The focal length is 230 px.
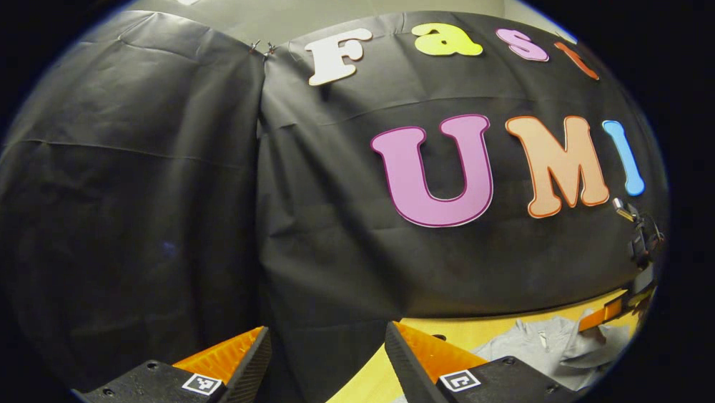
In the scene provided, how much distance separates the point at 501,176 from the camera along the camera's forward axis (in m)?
0.523

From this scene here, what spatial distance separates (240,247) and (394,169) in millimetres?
486

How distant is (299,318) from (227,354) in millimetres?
641

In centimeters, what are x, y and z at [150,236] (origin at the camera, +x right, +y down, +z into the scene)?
(-39.0, 6.3, 29.8)

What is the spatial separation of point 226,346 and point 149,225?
1.289 ft

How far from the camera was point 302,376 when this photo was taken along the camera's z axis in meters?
0.603

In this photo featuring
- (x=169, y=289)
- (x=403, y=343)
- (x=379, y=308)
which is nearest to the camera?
(x=403, y=343)

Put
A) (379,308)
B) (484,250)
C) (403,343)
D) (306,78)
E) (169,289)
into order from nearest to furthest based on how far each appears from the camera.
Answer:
1. (403,343)
2. (169,289)
3. (484,250)
4. (379,308)
5. (306,78)

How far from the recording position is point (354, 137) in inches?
25.95

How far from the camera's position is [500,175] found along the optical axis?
0.524 metres

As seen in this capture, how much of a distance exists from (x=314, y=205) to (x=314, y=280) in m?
0.256

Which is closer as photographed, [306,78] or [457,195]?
[457,195]

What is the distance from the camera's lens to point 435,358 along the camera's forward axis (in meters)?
0.083

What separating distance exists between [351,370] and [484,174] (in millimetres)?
803

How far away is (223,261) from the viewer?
0.476 meters

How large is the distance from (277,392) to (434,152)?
1019mm

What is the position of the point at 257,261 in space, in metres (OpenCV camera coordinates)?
(-0.301, 0.203, 0.618)

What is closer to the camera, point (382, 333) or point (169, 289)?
point (169, 289)

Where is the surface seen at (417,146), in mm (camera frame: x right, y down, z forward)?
(165, -170, 589)

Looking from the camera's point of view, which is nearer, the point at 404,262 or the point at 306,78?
the point at 404,262

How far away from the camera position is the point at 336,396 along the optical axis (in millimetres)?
287

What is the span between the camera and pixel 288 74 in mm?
746

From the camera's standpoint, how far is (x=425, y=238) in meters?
0.596
